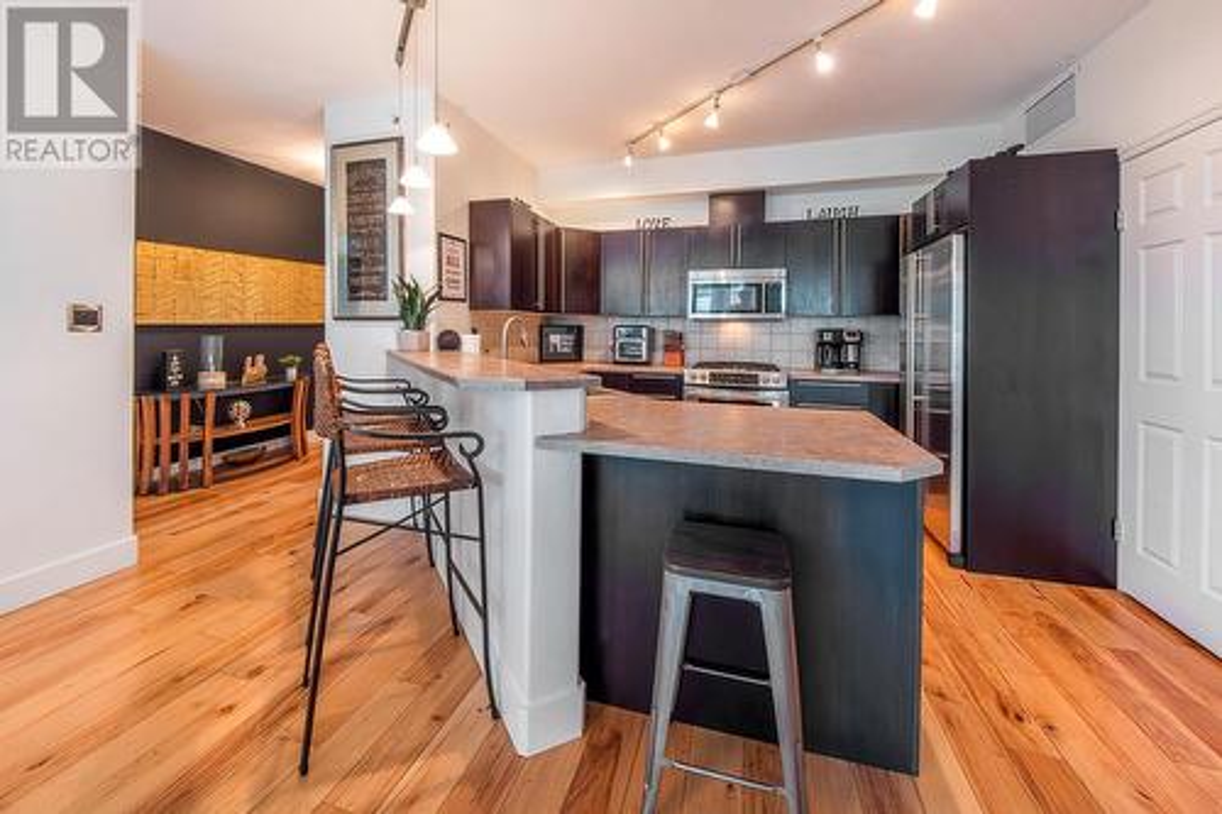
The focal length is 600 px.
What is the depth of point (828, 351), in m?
4.79
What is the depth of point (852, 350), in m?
4.73
